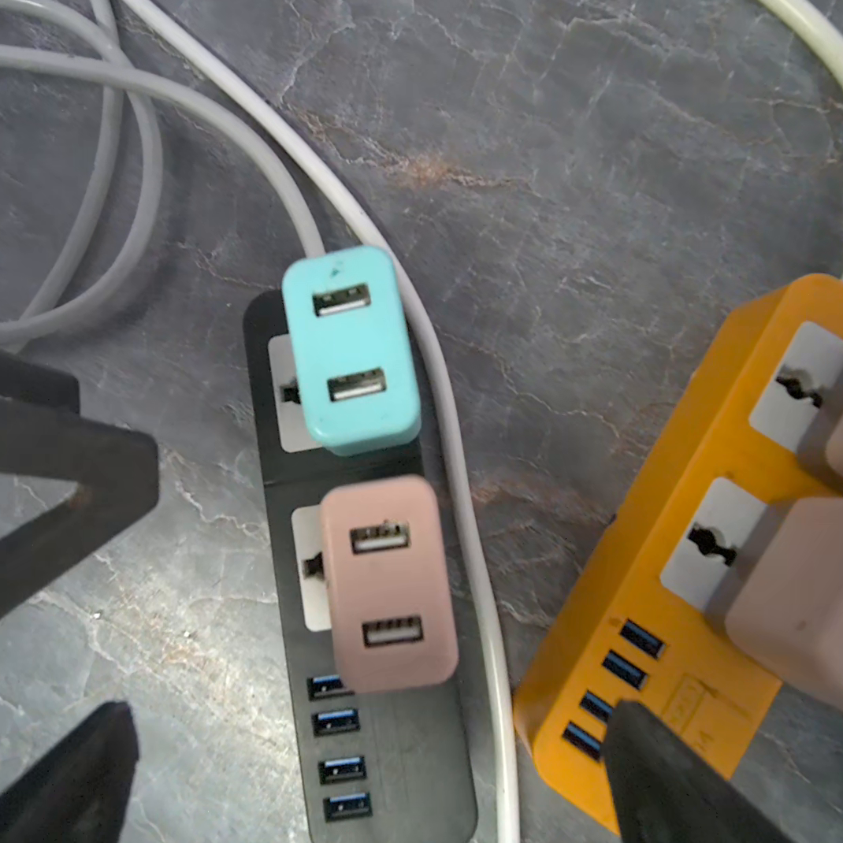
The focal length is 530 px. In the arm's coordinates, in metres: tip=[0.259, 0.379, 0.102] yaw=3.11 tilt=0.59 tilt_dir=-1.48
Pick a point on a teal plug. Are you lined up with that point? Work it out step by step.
Teal plug: pixel (347, 324)
Where the gripper would land: (366, 700)
Offset right in the picture ≈ -0.004 m
Offset up in the picture ≈ 0.074 m
Picture right, in the arm's axes = (cos(yaw), sin(yaw)) = (cos(3.11), sin(3.11)) = (-1.000, 0.032)
Picture up, in the arm's axes = (-sin(yaw), cos(yaw)) = (-0.032, -1.000)
Move = offset right · picture right + offset up · picture up = -0.004 · (-1.000, 0.032) + 0.074 · (-0.032, -1.000) = (0.002, -0.074) m
Target = tip + move = (0.259, 0.379) + (0.002, -0.074) = (0.261, 0.305) m
Distance to move = √(0.002² + (-0.074)²) = 0.074 m
Lined up (within 0.02 m)? 0.074 ≥ 0.02, so no
